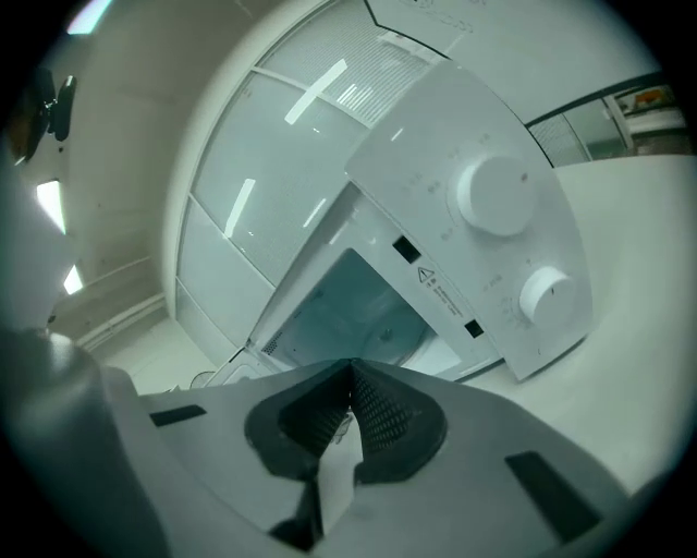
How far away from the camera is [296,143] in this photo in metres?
0.73

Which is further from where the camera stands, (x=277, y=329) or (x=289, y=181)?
(x=289, y=181)

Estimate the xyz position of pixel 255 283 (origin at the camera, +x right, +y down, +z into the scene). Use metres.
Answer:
(-0.682, 0.054, 1.109)

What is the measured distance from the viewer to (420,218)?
3.24 inches

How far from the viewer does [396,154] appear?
69 millimetres

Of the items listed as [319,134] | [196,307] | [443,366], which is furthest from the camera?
[196,307]

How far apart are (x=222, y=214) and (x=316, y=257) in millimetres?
1299

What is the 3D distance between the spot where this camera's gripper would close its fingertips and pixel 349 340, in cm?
36.0

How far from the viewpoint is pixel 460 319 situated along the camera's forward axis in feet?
0.42

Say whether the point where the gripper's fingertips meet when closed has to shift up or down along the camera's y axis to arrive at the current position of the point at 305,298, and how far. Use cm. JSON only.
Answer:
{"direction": "up", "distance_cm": 2.9}

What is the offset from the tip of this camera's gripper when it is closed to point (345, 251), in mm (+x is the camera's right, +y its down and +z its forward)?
(5, -74, 31)

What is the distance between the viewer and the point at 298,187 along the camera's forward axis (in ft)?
2.66

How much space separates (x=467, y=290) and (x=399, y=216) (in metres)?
0.07

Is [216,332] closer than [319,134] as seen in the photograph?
No

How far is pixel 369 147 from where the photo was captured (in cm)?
7.2

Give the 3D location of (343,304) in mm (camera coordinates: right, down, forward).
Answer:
(-14, 81, 469)

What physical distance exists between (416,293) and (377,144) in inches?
4.43

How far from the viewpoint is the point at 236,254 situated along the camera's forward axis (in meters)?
1.07

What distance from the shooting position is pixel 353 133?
0.66m

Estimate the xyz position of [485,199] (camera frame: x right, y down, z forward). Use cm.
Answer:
(6.0, -3.3, 5.5)

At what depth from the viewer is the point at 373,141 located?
0.07m

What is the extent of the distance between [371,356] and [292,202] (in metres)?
0.86

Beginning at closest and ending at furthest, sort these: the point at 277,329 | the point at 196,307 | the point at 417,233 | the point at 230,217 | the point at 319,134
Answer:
the point at 417,233 → the point at 277,329 → the point at 319,134 → the point at 230,217 → the point at 196,307

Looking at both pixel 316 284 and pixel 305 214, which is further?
pixel 305 214

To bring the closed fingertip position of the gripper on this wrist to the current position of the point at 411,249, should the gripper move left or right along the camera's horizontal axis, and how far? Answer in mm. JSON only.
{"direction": "right", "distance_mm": 54}

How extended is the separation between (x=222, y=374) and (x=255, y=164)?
1.10 m

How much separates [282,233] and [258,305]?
2.052 feet
